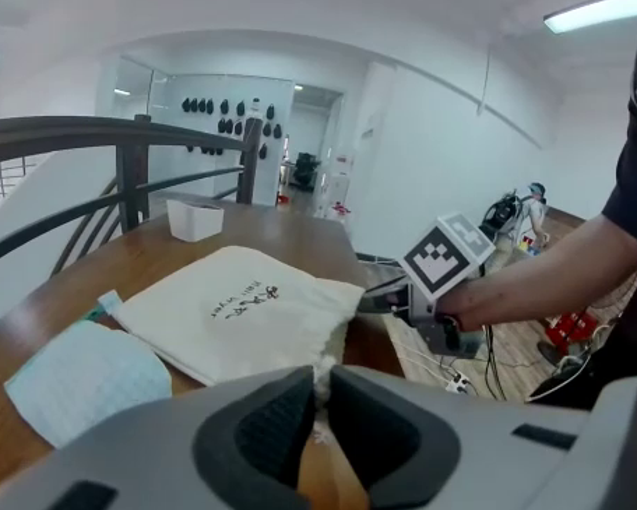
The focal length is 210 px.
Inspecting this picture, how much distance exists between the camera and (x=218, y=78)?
302.4cm

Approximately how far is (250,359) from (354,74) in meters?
4.347

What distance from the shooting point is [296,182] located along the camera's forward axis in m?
6.303

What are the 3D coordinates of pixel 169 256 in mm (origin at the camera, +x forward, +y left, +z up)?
(379, 304, -1)

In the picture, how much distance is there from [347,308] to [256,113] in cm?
218.3

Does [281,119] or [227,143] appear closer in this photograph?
[227,143]

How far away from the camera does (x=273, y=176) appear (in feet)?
12.748

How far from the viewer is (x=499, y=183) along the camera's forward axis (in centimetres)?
211.8

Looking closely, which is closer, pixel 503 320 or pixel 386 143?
pixel 503 320

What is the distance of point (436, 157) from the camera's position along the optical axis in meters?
2.029

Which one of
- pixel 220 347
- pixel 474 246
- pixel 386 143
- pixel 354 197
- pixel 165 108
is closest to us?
pixel 474 246

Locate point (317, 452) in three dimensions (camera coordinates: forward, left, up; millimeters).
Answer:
(146, 1, -177)

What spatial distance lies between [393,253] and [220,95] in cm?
406.7

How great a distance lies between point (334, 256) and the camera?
544 mm

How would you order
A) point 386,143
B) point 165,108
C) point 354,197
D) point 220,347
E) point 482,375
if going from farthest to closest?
point 165,108 → point 354,197 → point 386,143 → point 482,375 → point 220,347

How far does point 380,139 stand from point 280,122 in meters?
2.375

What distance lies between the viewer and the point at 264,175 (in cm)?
387.0

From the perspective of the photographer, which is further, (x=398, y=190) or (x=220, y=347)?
(x=398, y=190)

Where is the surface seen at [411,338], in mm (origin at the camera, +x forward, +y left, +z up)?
(1375, -669, -600)

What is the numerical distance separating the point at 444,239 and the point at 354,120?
398.8 centimetres

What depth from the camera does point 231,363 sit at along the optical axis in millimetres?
199

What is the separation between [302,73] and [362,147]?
1948mm

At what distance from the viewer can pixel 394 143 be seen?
1952mm
